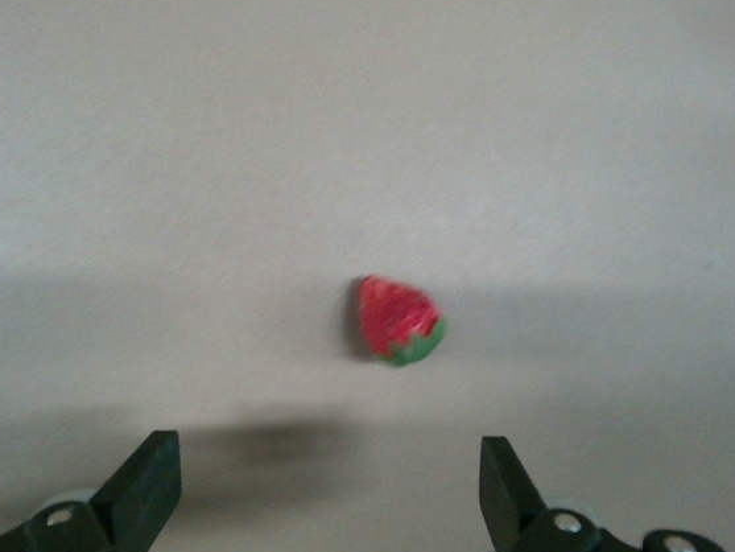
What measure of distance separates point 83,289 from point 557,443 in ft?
0.668

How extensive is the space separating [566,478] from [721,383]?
9.4 centimetres

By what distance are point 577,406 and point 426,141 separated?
0.135m

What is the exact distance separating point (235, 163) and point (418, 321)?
0.298ft

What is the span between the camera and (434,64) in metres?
0.211

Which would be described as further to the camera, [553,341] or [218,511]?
[553,341]

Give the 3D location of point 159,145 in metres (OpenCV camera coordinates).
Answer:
(-0.077, -0.048, 0.186)

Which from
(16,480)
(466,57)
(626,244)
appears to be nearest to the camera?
(16,480)

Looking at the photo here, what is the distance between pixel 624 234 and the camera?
0.770 feet

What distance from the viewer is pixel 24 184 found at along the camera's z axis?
0.176m

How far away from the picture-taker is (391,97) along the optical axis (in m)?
0.207

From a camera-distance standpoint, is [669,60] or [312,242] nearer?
[312,242]

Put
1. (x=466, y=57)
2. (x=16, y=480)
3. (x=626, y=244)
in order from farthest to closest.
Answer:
(x=626, y=244)
(x=466, y=57)
(x=16, y=480)

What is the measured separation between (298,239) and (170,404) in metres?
0.078

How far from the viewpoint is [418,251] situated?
211 millimetres

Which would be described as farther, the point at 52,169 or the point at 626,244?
the point at 626,244

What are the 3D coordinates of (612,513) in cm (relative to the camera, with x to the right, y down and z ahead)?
(11.2, 10.9, 23.4)

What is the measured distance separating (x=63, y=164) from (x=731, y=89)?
0.299 meters

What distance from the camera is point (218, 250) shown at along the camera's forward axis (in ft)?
0.628

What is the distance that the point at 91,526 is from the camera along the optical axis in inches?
4.00

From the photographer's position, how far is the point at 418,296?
0.635 feet

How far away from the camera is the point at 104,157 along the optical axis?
0.182 meters

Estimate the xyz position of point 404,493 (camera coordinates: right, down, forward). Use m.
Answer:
(0.015, 0.089, 0.211)
